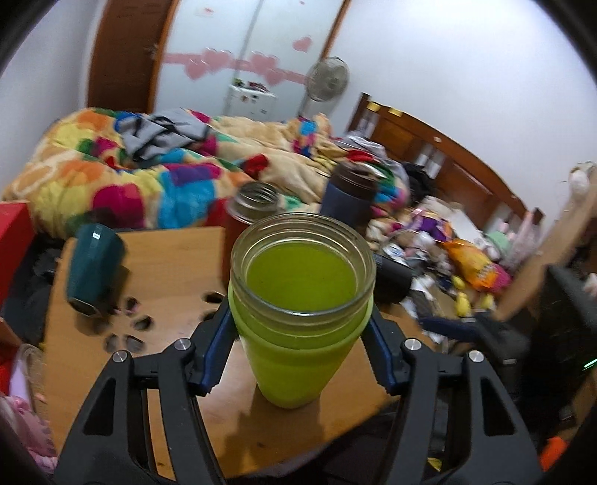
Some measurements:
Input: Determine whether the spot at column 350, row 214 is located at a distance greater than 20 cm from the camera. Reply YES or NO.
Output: YES
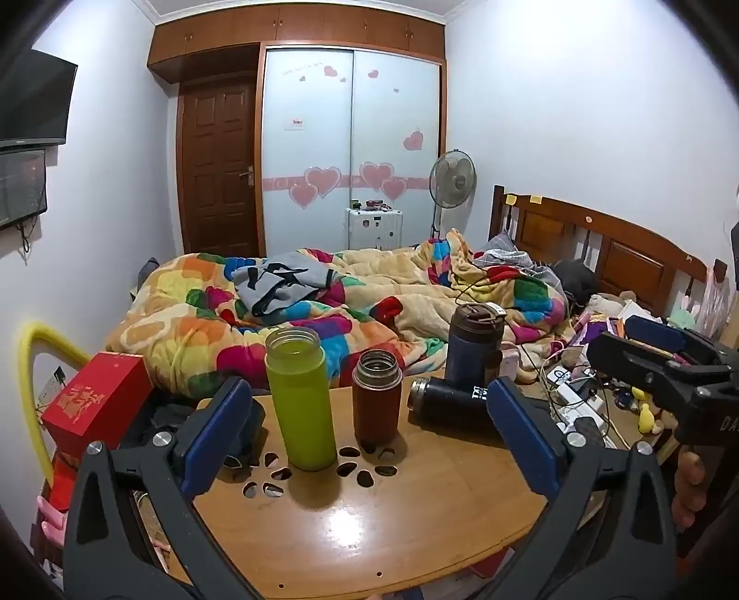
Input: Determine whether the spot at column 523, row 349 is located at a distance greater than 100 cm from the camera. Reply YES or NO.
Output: NO
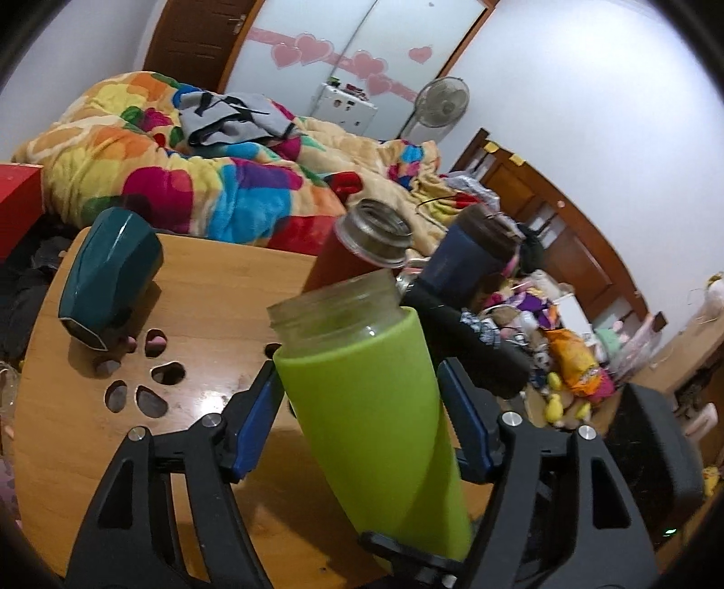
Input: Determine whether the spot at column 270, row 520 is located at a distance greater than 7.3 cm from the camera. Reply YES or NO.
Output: YES
